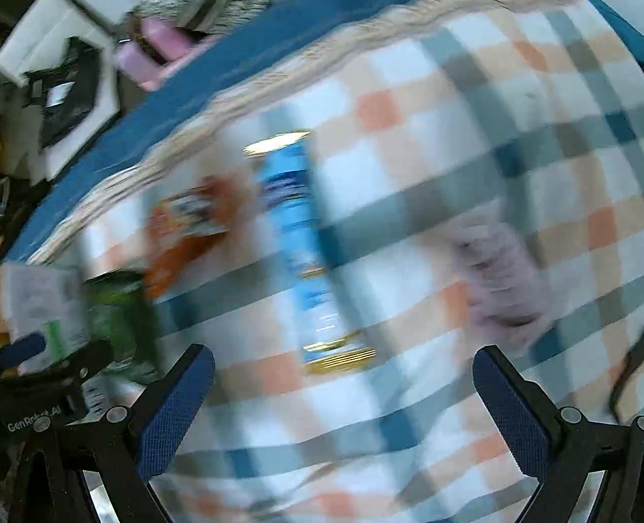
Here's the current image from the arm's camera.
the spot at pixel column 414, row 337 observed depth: 19.9cm
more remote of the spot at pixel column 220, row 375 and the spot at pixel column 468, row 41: The spot at pixel column 220, row 375
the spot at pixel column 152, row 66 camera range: 71.6cm
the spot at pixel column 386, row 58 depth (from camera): 19.5cm
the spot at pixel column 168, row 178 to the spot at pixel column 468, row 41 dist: 27.8cm
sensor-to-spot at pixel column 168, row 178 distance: 25.4cm
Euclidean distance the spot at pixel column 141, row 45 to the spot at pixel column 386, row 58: 87.8cm
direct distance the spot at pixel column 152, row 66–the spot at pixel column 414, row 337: 101.9cm
